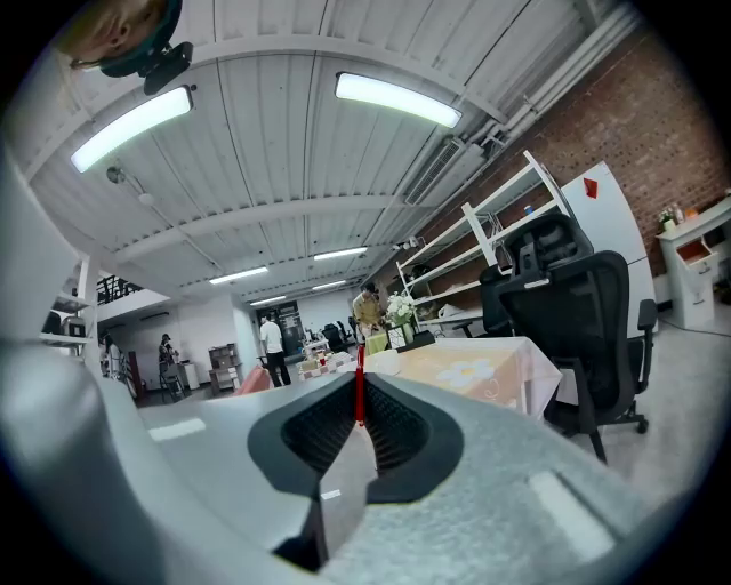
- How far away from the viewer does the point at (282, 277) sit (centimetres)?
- 477.4 cm.
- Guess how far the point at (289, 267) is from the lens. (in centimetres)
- 433.1 cm.
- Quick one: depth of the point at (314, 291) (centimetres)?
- 559.3 cm.
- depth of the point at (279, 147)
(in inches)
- 55.2 in.
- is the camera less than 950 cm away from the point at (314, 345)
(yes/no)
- Yes.
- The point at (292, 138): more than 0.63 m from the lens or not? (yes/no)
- Yes.
